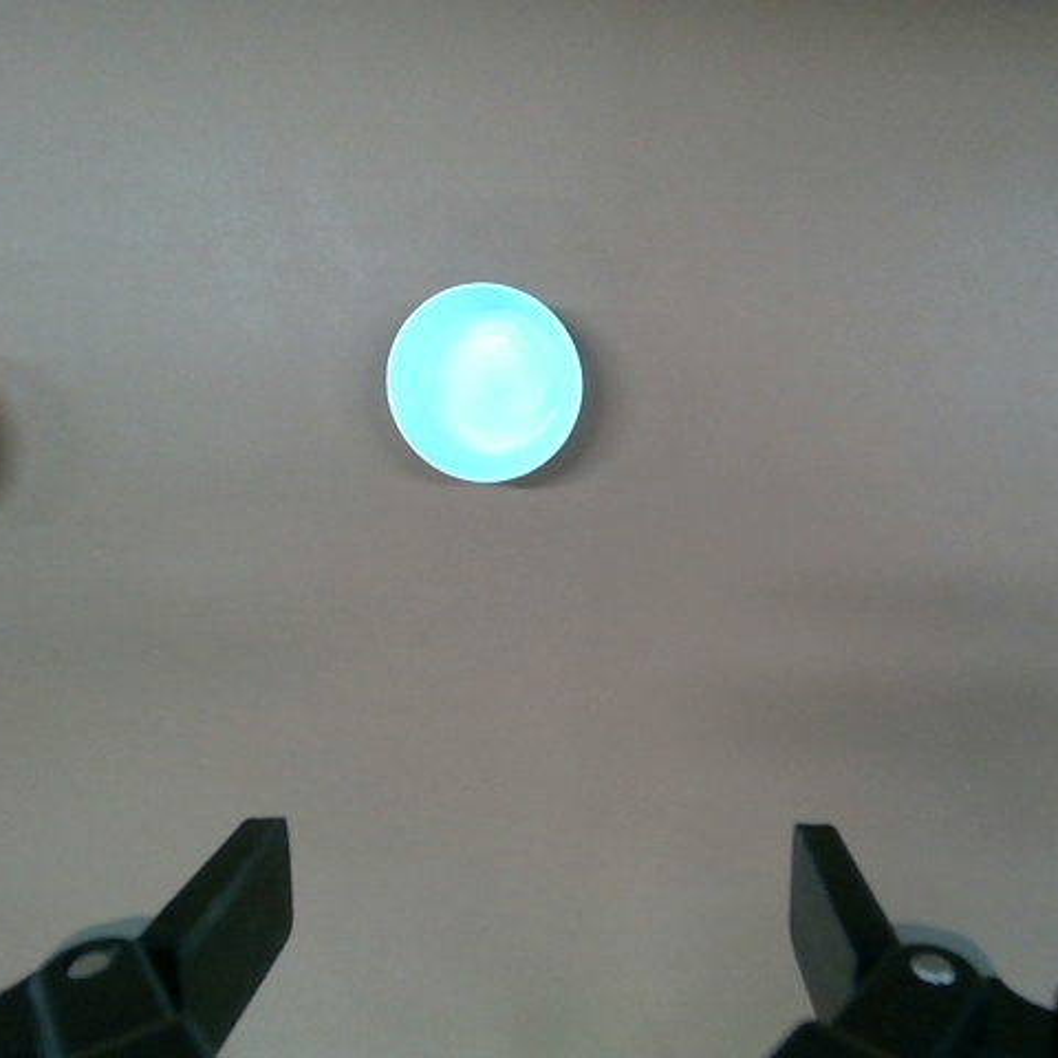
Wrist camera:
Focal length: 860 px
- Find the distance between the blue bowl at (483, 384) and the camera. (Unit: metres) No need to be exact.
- 0.56 meters
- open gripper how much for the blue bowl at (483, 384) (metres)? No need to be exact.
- 0.12 meters
